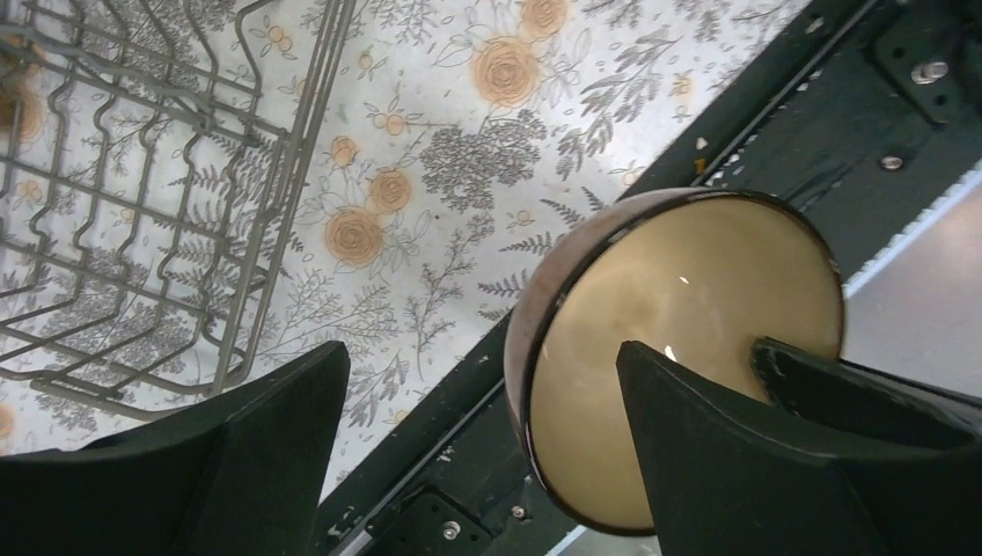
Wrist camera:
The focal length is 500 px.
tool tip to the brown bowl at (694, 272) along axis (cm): 4.8
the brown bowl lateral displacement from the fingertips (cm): right by 8.1
